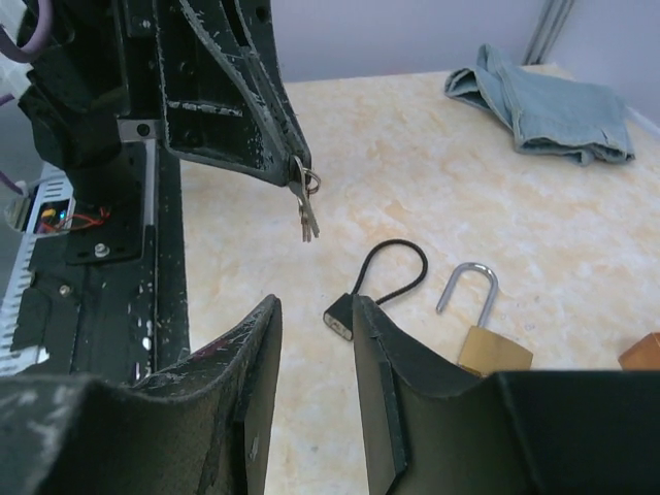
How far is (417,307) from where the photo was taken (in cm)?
39.1

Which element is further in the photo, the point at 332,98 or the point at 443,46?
the point at 443,46

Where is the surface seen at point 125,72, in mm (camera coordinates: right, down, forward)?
(-94, -82, 185)

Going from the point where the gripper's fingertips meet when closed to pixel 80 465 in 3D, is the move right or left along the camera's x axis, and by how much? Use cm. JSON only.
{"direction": "left", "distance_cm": 1.6}

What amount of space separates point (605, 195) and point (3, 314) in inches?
26.83

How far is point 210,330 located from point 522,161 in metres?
0.47

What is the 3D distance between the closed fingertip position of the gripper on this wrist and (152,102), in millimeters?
134

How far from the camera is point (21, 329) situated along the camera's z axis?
345 mm

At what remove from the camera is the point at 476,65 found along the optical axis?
24.60 inches

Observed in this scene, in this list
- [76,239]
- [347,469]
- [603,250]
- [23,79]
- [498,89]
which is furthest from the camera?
[498,89]

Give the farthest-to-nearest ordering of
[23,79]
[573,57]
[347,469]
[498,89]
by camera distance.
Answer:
1. [573,57]
2. [498,89]
3. [23,79]
4. [347,469]

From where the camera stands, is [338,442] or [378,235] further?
[378,235]

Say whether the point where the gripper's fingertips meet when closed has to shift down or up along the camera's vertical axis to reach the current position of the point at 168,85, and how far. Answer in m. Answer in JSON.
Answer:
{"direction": "up", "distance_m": 0.094}

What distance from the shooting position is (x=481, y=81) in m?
0.61

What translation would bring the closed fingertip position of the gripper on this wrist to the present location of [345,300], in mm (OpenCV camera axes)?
(18, 25, 220)

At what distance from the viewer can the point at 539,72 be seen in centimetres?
75.5

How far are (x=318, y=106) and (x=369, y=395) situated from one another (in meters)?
0.58

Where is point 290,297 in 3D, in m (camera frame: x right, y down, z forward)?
(-0.038, 0.045, 0.390)

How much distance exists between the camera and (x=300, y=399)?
0.33 meters

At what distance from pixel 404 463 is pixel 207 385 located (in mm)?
36

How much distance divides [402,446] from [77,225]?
45.5cm

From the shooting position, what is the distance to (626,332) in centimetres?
38.5

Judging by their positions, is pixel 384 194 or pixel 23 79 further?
pixel 384 194

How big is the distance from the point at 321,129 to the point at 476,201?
0.24m

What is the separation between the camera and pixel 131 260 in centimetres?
40.5

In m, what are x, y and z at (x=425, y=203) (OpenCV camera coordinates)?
(0.115, -0.057, 0.489)

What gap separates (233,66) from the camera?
155mm
